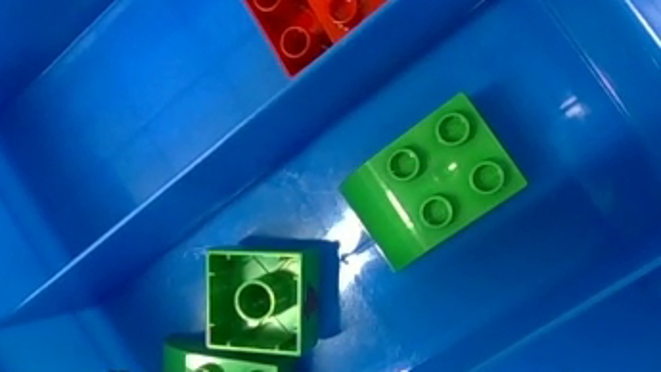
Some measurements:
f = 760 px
Along the viewing direction, how far away is the blue tray seen at (29, 163) in centimetres? A rough figure will do.
28

Need depth of the green brick seen at (447, 169) from the camera. Give it in centimetres. A rough figure will do.
21

Any idea how far the blue tray seen at (29, 163) is from the green brick seen at (447, 169) in centimetres? A rough figure will do.
16

Quick one: is the green brick seen at (447, 169) under 6.7 centimeters wide? (Y/N)
Y

The length of the green brick seen at (447, 169) is what in centimetres? A rough figure will do.
5

